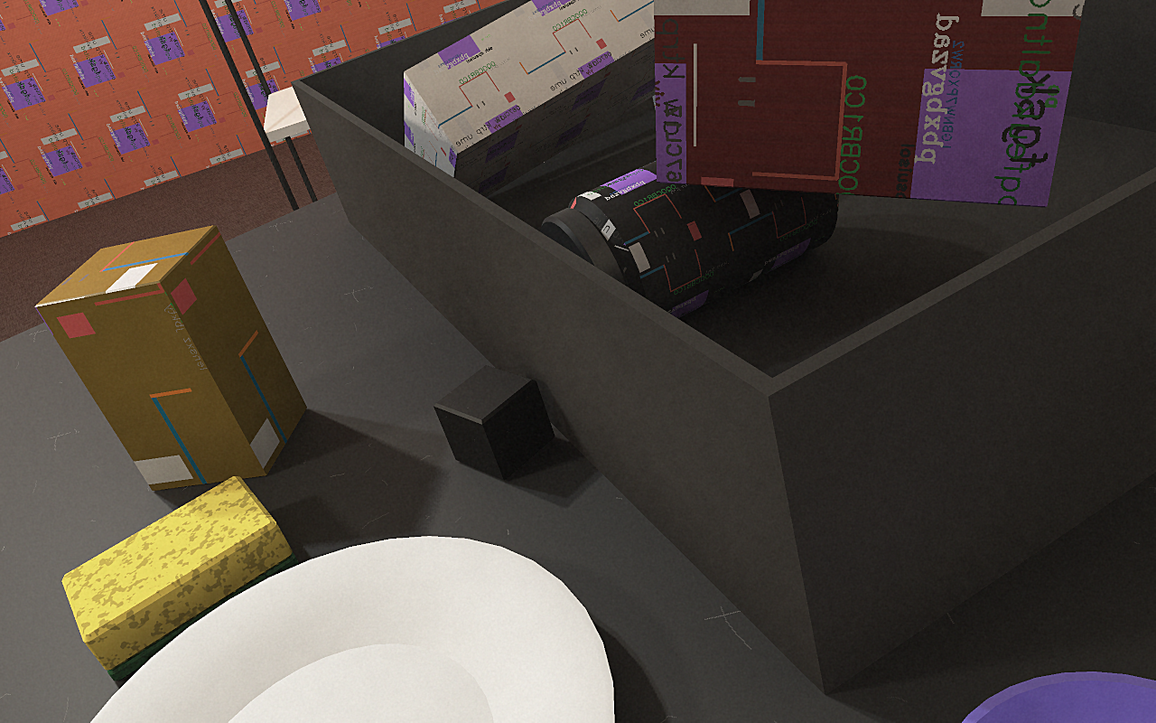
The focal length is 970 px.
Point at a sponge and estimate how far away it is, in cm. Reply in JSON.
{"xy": [174, 575], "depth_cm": 40.9}
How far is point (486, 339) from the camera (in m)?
0.527
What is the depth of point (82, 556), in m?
0.489
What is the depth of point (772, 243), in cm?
50.1
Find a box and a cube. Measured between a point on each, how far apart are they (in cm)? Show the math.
Box: at (528, 87), depth ≈ 60.4 cm
Cube: at (495, 421), depth ≈ 43.7 cm
Difference across the image ≈ 19.9 cm
Depth difference = 60.4 - 43.7 = 16.7 cm
Total distance = sqrt(difference across the image^2 + depth difference^2) = sqrt(19.9^2 + 16.7^2) = 26.0 cm
